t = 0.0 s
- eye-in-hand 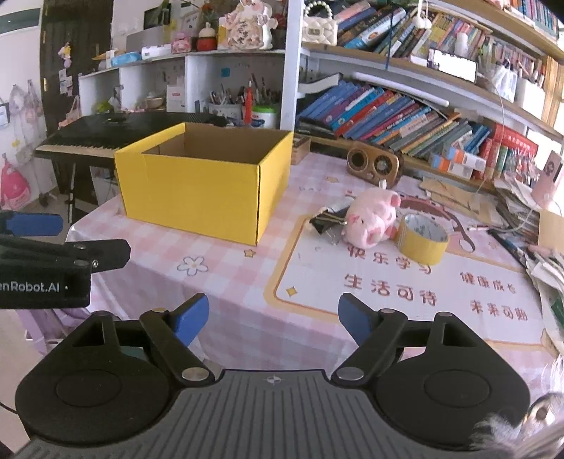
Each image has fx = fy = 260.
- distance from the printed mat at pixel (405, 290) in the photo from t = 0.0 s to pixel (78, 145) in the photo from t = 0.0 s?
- 43 in
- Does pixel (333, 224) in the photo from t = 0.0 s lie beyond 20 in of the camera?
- nope
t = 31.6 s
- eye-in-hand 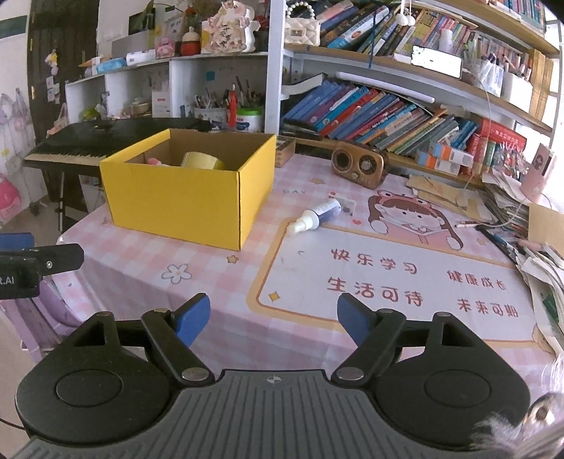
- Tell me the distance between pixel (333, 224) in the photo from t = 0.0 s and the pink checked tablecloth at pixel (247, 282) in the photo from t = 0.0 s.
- 6 in
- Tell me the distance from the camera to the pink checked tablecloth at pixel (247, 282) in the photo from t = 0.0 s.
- 12 in
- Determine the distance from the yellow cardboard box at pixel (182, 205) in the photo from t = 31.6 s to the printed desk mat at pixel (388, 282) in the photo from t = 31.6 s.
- 12 in
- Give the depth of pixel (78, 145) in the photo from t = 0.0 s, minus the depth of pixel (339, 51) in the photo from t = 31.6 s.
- 7 in
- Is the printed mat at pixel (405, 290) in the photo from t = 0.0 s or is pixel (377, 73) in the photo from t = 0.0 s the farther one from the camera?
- pixel (377, 73) in the photo from t = 0.0 s
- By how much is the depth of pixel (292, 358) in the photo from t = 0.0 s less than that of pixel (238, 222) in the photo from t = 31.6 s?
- 2 in
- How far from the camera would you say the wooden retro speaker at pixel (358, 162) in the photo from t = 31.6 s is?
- 22 in
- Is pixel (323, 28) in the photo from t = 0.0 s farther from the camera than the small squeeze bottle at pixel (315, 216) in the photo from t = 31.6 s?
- yep
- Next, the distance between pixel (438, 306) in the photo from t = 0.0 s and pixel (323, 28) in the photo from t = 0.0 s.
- 28 in
